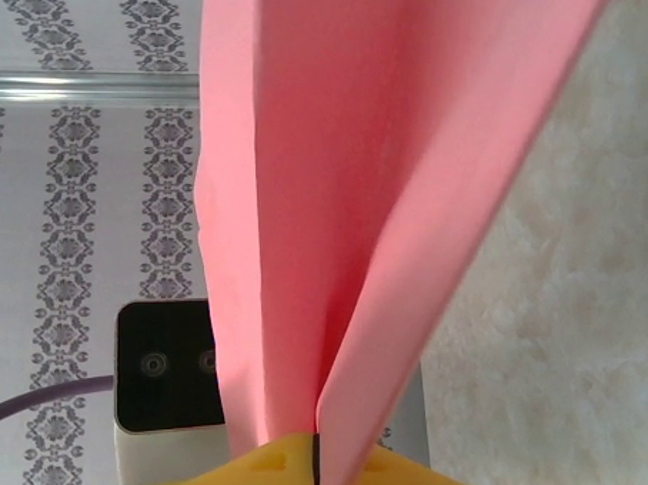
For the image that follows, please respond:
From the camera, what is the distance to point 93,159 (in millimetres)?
814

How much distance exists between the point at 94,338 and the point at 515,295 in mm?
544

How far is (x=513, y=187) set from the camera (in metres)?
0.482

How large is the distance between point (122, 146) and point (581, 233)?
2.169 ft

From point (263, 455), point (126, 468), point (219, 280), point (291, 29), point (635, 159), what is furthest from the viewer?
point (635, 159)

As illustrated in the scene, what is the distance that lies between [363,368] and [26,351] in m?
0.769

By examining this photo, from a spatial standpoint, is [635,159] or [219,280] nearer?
[219,280]

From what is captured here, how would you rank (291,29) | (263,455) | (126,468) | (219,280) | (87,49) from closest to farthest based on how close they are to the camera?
(263,455) → (291,29) → (219,280) → (126,468) → (87,49)

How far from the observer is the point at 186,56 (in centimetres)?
80.1

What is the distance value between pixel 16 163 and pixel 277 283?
82.5 cm

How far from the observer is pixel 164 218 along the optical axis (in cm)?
80.4

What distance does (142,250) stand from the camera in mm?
786

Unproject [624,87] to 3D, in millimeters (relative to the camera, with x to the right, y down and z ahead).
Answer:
(182, -94, 341)

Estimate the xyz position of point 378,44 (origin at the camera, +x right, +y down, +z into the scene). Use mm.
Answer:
(10, -38, 108)

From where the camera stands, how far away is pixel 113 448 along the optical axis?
2.385 ft

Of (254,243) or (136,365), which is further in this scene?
(136,365)

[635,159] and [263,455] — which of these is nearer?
[263,455]

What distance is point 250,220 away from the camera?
108 mm

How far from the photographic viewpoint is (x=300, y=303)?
0.341ft

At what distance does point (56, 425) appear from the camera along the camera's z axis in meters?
0.705

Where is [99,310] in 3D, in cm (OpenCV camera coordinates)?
(-30.5, 9.2, 75.4)

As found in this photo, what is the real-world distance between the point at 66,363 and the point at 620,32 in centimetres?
70.7
